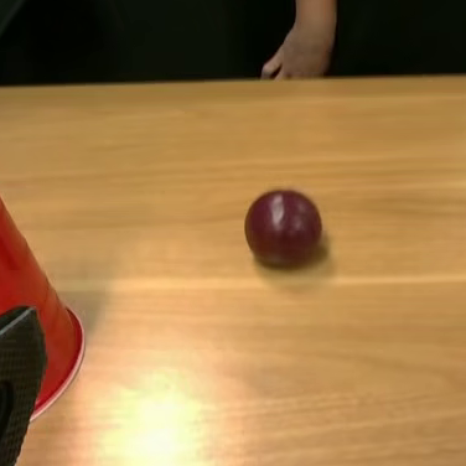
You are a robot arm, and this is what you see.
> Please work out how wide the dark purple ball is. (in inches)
approx. 2.0 in
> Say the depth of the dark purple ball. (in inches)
approx. 12.4 in
